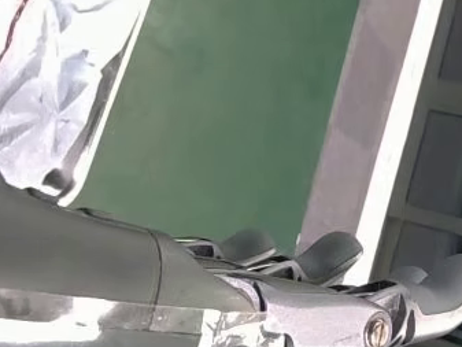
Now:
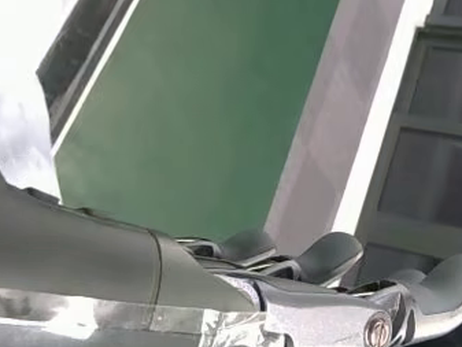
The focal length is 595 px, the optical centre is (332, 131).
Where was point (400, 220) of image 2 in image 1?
[461, 87]
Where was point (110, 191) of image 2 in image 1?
[195, 38]
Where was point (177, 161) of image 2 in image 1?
[255, 9]
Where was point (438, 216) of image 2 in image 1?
out of view
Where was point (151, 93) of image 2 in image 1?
out of view
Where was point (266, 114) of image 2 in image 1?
out of view
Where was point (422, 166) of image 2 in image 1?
out of view
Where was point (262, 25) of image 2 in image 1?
out of view
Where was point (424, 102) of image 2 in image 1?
out of view
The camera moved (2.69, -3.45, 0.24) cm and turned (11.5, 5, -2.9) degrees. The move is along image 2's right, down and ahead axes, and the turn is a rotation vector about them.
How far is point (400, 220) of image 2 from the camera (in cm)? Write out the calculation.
Match in image 1: (461, 87)
Lens distortion: small
Corrected for the turn = (461, 87) rotated by (-11.5, -5, 2.9) degrees = (407, 212)
Disparity in y = 212 - 220 = -8 px, too small to triangulate
Estimated depth ≈ 296.3 cm
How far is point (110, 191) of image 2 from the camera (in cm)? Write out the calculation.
Match in image 1: (195, 38)
Lens distortion: small
Corrected for the turn = (195, 38) rotated by (-11.5, -5, 2.9) degrees = (143, 149)
Disparity in y = 149 - 191 = -42 px
Pixels from centre = 149 - 131 = 18 px
Depth = (focal length × move down - pixels from centre × move ahead) / disparity = (595 × (-3.45) - 18 × 0.24) / (-42) = (-2052.75 - 4.32) / (-42) = -2057.07 / (-42) = 49.0 cm
